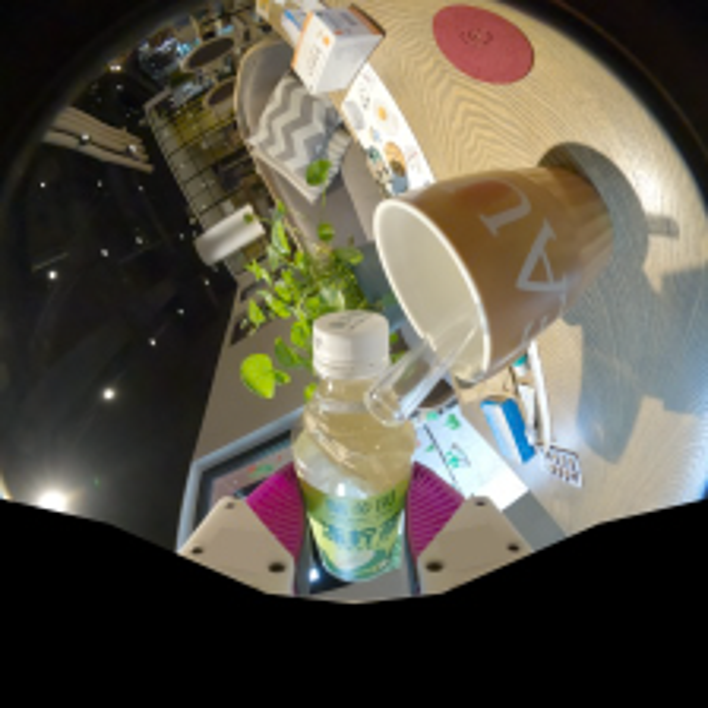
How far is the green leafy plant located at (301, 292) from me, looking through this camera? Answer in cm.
about 32.3 cm
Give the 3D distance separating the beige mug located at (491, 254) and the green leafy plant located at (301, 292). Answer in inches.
about 10.8 in
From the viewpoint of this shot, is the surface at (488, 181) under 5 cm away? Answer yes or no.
no
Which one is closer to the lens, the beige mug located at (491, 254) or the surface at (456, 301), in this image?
the beige mug located at (491, 254)
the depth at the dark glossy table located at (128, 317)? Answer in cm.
about 234.7 cm
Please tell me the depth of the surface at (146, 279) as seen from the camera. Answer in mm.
about 2977 mm
